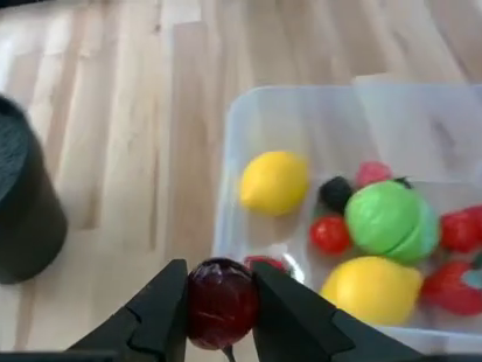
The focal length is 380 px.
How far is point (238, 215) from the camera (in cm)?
27.8
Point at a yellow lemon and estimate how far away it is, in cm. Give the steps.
Pixel: (274, 182)
Edge pixels: (241, 183), (308, 183)
Span in the image = 308 - 241 = 67 px
Physical span ≈ 4.6 cm
Depth = focal length × physical span / span in the image = 380 × 4.6 / 67 = 26.1 cm
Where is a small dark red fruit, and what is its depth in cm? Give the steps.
Pixel: (223, 287)
Edge pixels: (222, 258), (222, 348)
Span in the image = 348 - 258 = 90 px
Physical span ≈ 2.3 cm
Depth = focal length × physical span / span in the image = 380 × 2.3 / 90 = 9.7 cm
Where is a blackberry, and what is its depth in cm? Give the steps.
Pixel: (334, 193)
Edge pixels: (328, 208), (342, 176)
Span in the image = √((342 - 328)² + (208 - 176)²) = 35 px
Physical span ≈ 2.4 cm
Depth = focal length × physical span / span in the image = 380 × 2.4 / 35 = 26.1 cm
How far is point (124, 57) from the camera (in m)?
0.387
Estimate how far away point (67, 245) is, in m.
0.287
